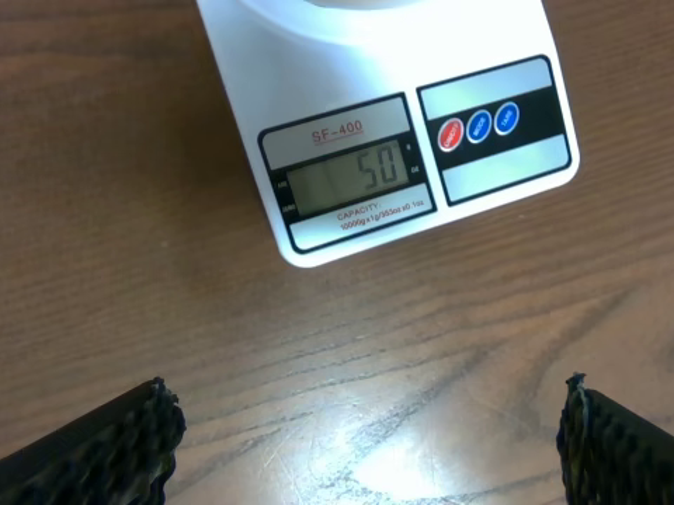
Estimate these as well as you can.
### For the next grasp on the scale at (396, 96), shift left or shift right?
right

### How far is the scale at (396, 96) beyond where the jaws currently end, along the gripper axis?
~14.1 cm

